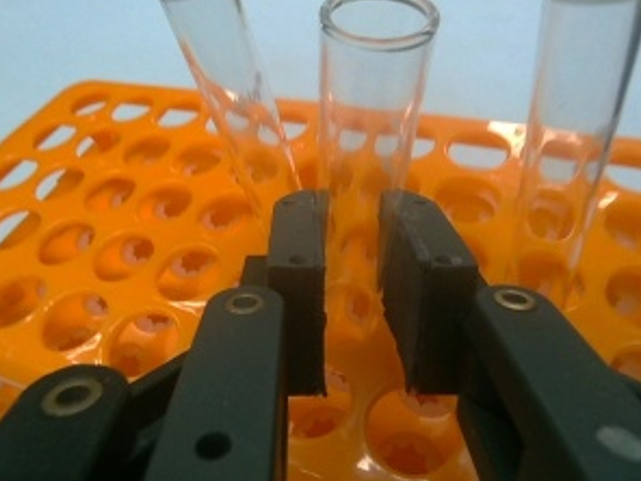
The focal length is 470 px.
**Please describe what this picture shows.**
A dark two-fingered gripper is positioned around a clear glass test tube above an orange rack with many round holes, with another glass tube on either side.

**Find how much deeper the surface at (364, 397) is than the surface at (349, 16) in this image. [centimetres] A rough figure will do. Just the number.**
3

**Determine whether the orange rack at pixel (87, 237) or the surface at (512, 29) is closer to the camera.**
orange rack at pixel (87, 237)

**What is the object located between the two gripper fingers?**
It is a clear glass test tube.

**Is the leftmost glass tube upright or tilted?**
Tilted to one side

